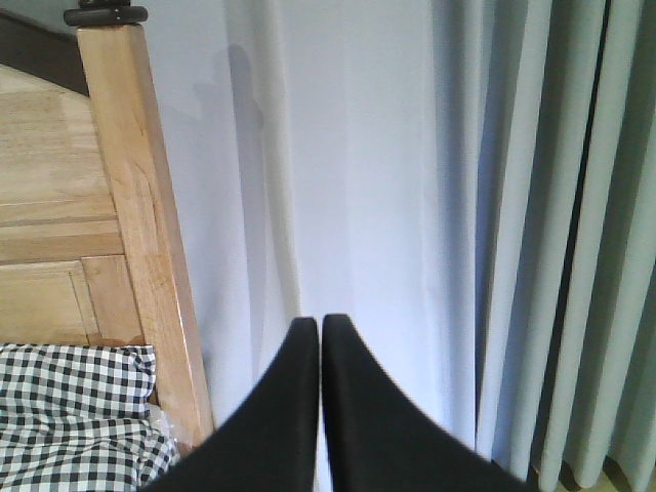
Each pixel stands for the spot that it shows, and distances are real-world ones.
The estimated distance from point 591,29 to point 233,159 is 0.57 metres.
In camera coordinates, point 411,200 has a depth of 0.78 metres.
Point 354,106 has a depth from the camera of 0.75 metres.
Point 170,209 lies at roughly 0.70 metres from the camera.
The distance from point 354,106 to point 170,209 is 0.30 metres.
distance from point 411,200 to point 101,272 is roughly 0.46 metres
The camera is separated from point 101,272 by 0.71 metres.
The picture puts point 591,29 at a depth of 0.77 metres.
